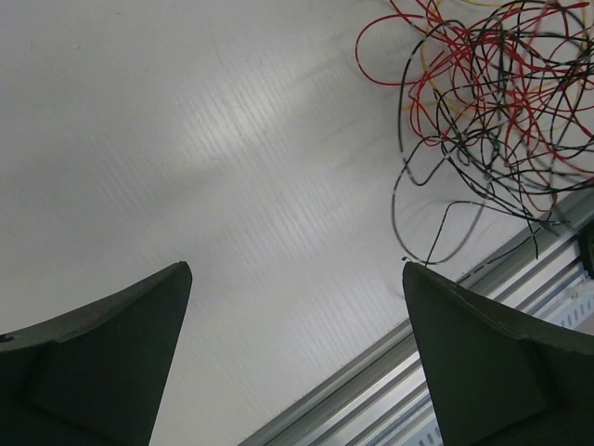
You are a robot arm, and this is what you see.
Q: Given 20 cm, is the spot at (324, 158) nearer the camera than that?
A: no
Q: Where along the depth axis is the spot at (23, 111), counting from the camera? No need to be exact.
A: Close to 21 cm.
Q: what is distance between the spot at (23, 111) and the spot at (126, 421)
No need to be exact.
A: approx 20 cm
Q: Which one is farther, camera-wise: the spot at (126, 421) or the spot at (286, 383)?
A: It's the spot at (286, 383).
Q: Distance of the spot at (316, 333) from the lens? No need to be exact.
A: Its depth is about 31 cm.
Q: What's the camera's distance to the spot at (570, 82)? No need to be exact.
A: Maybe 32 cm.
